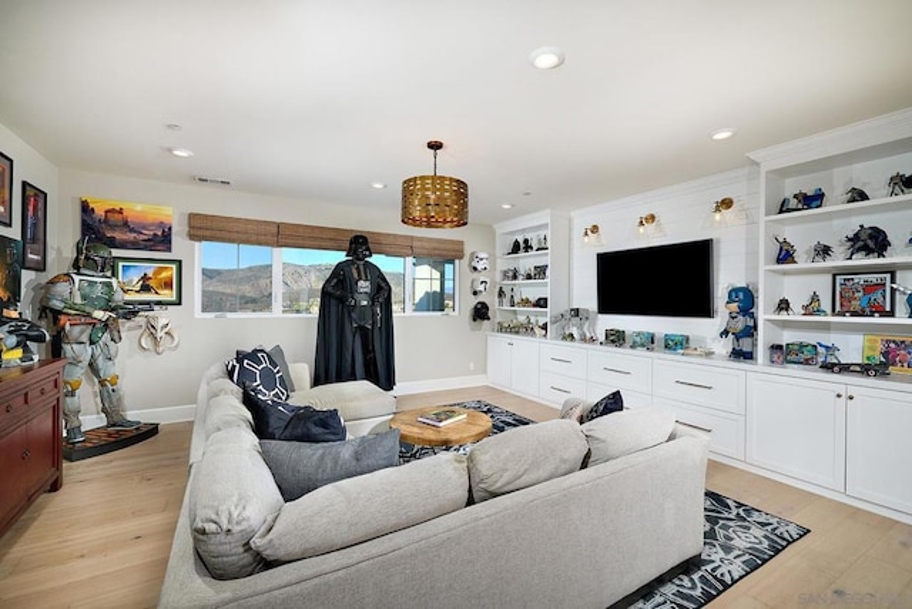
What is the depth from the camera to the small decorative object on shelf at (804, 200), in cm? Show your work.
Edges: (779, 205), (824, 197)
Actual span across the line of sight: about 34.8 cm
Span in the image = sqrt((824 - 779)^2 + (205 - 197)^2) = 46 px
Focal length: about 420 px
Distance = focal length * actual span / span in the image = 420 * 34.8 / 46 = 317.7 cm
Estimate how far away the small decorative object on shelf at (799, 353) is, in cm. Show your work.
Edges: (784, 353), (818, 353)
Actual span across the line of sight: about 25.5 cm
Span in the image = 818 - 784 = 34 px
Distance = focal length * actual span / span in the image = 420 * 25.5 / 34 = 315.0 cm
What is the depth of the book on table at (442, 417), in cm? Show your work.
Edges: (420, 422), (463, 410)
Actual span across the line of sight: about 30.2 cm
Span in the image = sqrt((463 - 420)^2 + (422 - 410)^2) = 45 px
Distance = focal length * actual span / span in the image = 420 * 30.2 / 45 = 281.9 cm
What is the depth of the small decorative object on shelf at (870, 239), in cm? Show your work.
Edges: (843, 241), (890, 241)
Actual span across the line of sight: about 31.6 cm
Span in the image = 890 - 843 = 47 px
Distance = focal length * actual span / span in the image = 420 * 31.6 / 47 = 282.4 cm
